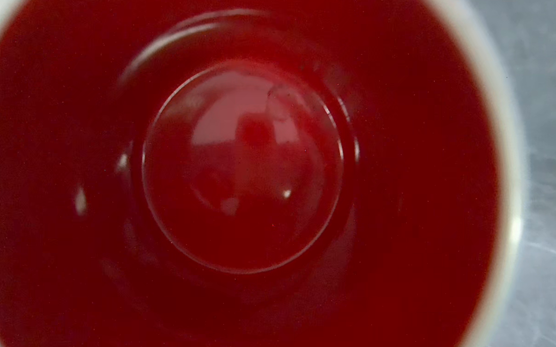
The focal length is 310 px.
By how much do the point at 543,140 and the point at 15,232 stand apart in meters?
0.17

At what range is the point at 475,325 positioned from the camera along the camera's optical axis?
0.154ft

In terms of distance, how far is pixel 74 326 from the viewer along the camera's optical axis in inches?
2.36

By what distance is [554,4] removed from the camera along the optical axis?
0.419 feet

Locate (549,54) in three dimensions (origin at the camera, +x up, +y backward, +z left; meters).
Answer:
(0.040, -0.130, -0.097)

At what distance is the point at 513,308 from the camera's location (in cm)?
14.3

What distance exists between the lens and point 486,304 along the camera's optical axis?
0.152ft

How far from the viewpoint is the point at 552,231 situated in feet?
0.46

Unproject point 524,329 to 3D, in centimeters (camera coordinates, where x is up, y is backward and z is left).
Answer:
(-6.3, -14.4, -10.5)

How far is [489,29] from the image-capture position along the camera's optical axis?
127 millimetres

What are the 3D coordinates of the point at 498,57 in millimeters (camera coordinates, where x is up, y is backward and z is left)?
(39, -129, -80)

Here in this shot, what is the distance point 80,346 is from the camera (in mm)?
59

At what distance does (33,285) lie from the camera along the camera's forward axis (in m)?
0.05

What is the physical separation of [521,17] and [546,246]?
0.276ft
